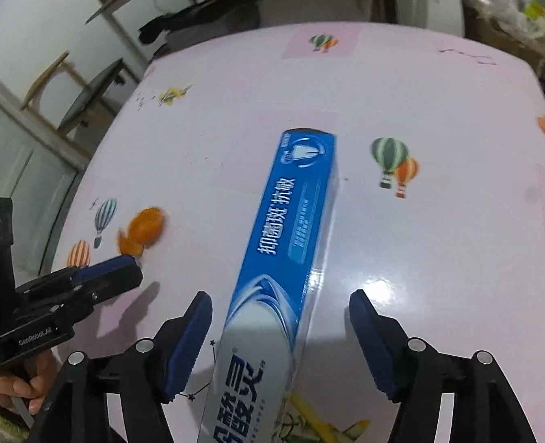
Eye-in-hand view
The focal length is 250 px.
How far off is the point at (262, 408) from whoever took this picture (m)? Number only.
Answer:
0.083
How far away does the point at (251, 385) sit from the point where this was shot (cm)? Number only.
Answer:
8.8
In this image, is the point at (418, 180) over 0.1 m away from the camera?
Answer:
yes
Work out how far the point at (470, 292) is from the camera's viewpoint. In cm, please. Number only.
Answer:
11.3
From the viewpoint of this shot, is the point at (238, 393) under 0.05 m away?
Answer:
no
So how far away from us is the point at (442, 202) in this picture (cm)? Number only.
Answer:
14.0
